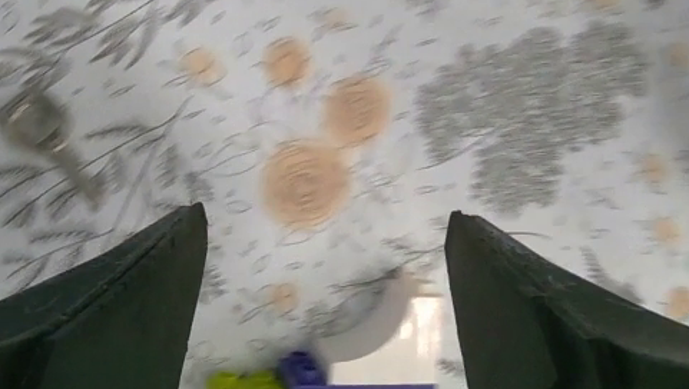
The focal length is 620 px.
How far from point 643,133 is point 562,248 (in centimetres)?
7.6

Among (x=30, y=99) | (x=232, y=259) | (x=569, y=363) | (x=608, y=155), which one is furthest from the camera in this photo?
(x=608, y=155)

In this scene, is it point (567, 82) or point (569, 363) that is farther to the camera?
point (567, 82)

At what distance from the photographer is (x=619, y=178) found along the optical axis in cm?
32.4

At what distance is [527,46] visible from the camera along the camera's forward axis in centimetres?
30.1

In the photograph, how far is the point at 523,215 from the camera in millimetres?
310

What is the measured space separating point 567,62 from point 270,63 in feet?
0.497

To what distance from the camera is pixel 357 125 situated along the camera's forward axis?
282 mm

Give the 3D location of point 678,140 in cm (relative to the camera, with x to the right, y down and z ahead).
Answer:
(18.0, -2.9, 33.2)

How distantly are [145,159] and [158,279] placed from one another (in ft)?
0.512

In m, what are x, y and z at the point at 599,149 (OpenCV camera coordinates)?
(0.131, -0.024, 0.319)

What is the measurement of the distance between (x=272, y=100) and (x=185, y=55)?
0.042 meters

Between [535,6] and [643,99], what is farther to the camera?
[643,99]

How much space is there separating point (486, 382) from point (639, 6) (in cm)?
27.3

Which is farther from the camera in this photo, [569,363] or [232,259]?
[232,259]

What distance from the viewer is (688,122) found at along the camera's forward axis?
0.332m

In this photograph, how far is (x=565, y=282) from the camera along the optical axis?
9.9cm

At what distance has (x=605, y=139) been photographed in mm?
319

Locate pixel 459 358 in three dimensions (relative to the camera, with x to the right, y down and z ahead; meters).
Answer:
(0.056, 0.080, 0.308)

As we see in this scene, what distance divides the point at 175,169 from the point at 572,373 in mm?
214

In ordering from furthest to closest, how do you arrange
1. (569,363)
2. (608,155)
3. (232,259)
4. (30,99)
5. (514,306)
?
1. (608,155)
2. (232,259)
3. (30,99)
4. (514,306)
5. (569,363)

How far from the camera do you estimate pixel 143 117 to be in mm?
256

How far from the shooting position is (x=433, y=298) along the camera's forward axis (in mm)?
266
